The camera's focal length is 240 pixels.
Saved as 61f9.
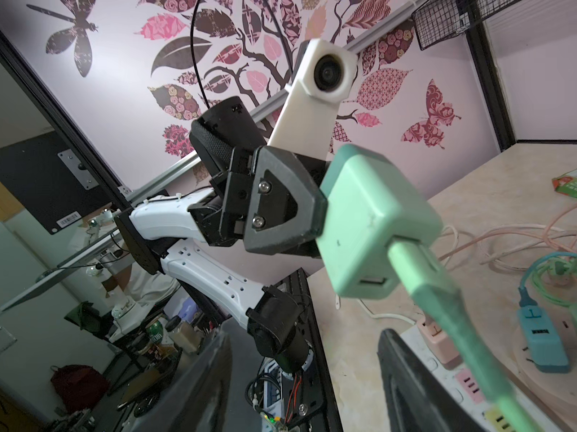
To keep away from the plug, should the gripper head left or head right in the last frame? left
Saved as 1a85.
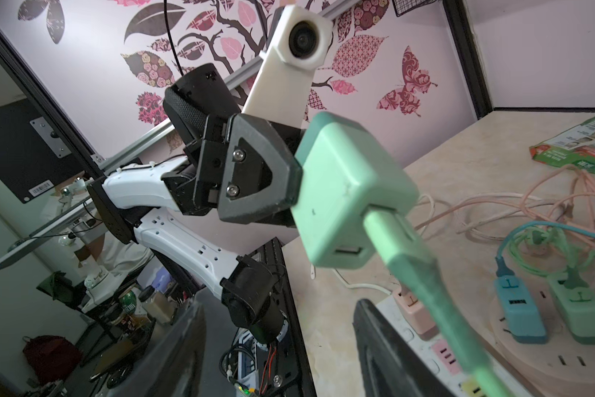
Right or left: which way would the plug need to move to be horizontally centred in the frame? left
